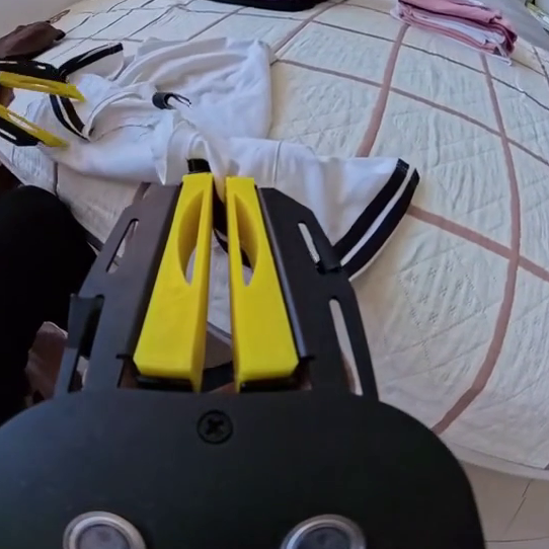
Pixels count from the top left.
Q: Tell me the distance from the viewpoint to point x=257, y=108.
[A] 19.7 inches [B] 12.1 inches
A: [B] 12.1 inches
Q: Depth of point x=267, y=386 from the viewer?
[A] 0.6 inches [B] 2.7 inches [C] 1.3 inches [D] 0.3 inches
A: [B] 2.7 inches
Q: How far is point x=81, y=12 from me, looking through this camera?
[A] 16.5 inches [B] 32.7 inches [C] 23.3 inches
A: [C] 23.3 inches
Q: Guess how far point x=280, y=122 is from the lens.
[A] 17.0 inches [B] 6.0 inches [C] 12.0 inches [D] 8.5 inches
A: [C] 12.0 inches
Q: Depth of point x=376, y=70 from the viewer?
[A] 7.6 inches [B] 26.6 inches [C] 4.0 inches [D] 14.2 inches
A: [D] 14.2 inches
